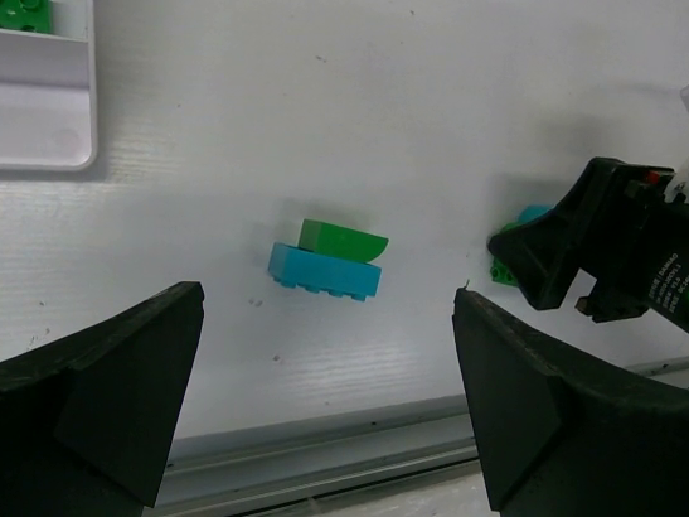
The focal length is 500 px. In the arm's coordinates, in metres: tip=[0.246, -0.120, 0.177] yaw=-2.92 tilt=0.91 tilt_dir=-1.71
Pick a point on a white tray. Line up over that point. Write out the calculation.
White tray: pixel (19, 88)
Where the gripper would land: (220, 254)
Error right in the picture ≈ -0.103 m
Error up in the picture ≈ 0.088 m
Picture right, in the arm's axes = (cos(yaw), sin(yaw)) = (cos(-2.92), sin(-2.92)) = (-0.976, -0.220)
Picture up, in the arm's axes = (-sin(yaw), cos(yaw)) = (0.220, -0.976)
Move = error right × picture right + error up × picture up = -0.103 × (-0.976, -0.220) + 0.088 × (0.220, -0.976) = (0.120, -0.063) m
New position = tip + move = (0.246, -0.120) + (0.120, -0.063) = (0.366, -0.183) m
Length of the move = √(0.120² + (-0.063)²) = 0.136 m
Lined up to begin with (within 0.02 m)? 0.136 ≥ 0.02, so no
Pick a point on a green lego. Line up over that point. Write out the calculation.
Green lego: pixel (5, 4)
Where the gripper would land: (220, 254)
Error right in the picture ≈ -0.105 m
Error up in the picture ≈ 0.122 m
Picture right, in the arm's axes = (cos(yaw), sin(yaw)) = (cos(-2.92), sin(-2.92)) = (-0.976, -0.220)
Picture up, in the arm's axes = (-sin(yaw), cos(yaw)) = (0.220, -0.976)
Move = error right × picture right + error up × picture up = -0.105 × (-0.976, -0.220) + 0.122 × (0.220, -0.976) = (0.129, -0.096) m
New position = tip + move = (0.246, -0.120) + (0.129, -0.096) = (0.375, -0.216) m
Length of the move = √(0.129² + (-0.096)²) = 0.161 m
Lined up to begin with (within 0.02 m)? 0.161 ≥ 0.02, so no
